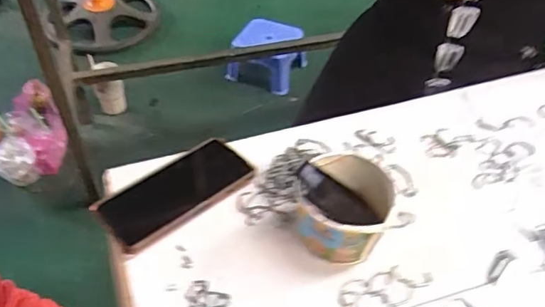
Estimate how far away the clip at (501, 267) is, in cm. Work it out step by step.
Edges: (512, 253), (486, 281)
True span across the line of sight ≈ 3.8 cm
Span in the image = √((512 − 486)² + (281 − 253)²) = 38 px
Focal length ≈ 510 px
Distance = focal length × true span ÷ span in the image = 510 × 3.8 ÷ 38 = 51.0 cm
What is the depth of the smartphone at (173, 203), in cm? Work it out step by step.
Edges: (109, 233), (236, 153)
True span across the line of sight ≈ 16.3 cm
Span in the image = √((236 − 109)² + (233 − 153)²) = 150 px
Distance = focal length × true span ÷ span in the image = 510 × 16.3 ÷ 150 = 55.4 cm
